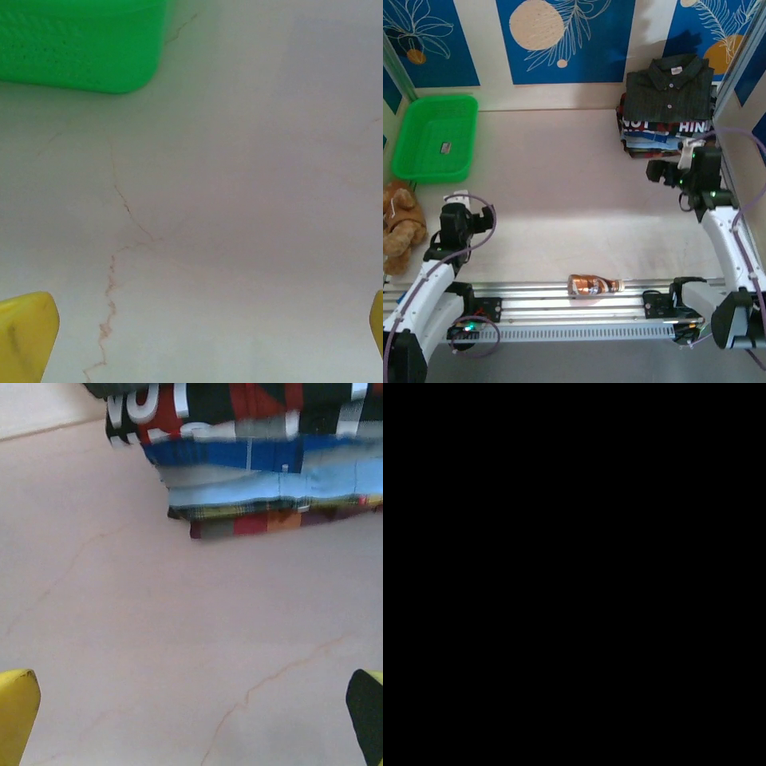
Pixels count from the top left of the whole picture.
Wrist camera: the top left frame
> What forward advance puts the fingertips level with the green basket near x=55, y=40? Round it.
0.13 m.
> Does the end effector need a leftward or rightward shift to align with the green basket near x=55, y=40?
Left.
